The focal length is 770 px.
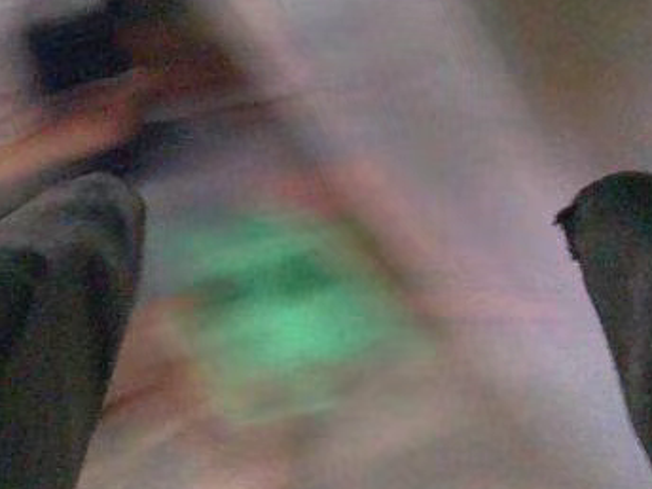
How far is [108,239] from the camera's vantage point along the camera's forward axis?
0.088m

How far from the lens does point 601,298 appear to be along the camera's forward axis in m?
0.093

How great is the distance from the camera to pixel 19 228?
79 mm

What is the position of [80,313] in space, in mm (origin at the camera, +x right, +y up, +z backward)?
(-25, -7, -78)

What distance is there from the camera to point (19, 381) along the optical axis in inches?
2.61

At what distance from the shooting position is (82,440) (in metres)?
0.081

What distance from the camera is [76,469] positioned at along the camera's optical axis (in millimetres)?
80

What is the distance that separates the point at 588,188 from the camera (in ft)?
0.318

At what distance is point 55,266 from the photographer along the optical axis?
7.4 cm

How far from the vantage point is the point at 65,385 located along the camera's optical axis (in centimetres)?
7.5

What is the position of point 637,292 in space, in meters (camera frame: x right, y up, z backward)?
(0.034, -0.005, -0.084)

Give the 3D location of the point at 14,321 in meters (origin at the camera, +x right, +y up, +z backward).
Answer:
(-0.027, -0.007, -0.067)
